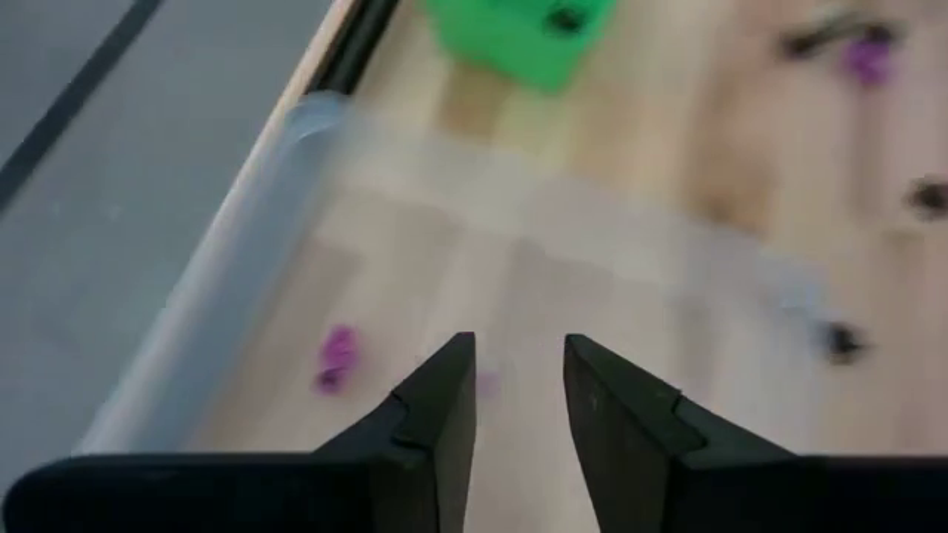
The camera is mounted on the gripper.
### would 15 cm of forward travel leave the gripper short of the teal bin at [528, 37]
yep

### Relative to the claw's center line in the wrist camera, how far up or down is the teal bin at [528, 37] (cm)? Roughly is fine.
up 9 cm

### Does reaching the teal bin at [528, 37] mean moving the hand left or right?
right

